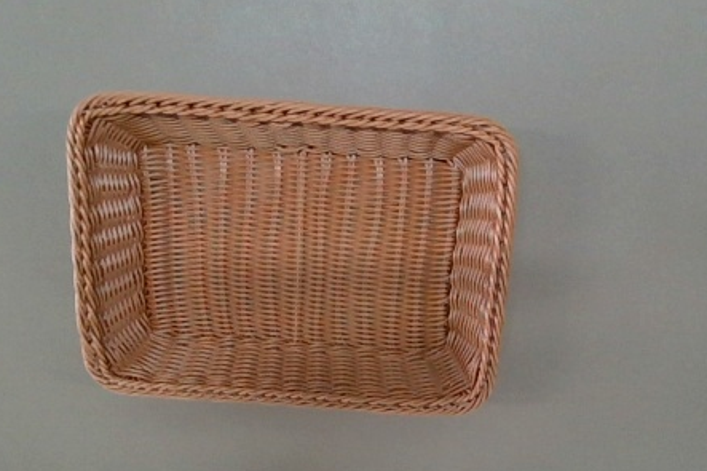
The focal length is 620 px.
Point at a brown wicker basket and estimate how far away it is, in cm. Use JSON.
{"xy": [276, 251], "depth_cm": 55.1}
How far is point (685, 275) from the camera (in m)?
0.555
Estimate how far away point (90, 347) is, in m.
0.508
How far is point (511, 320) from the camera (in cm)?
56.7
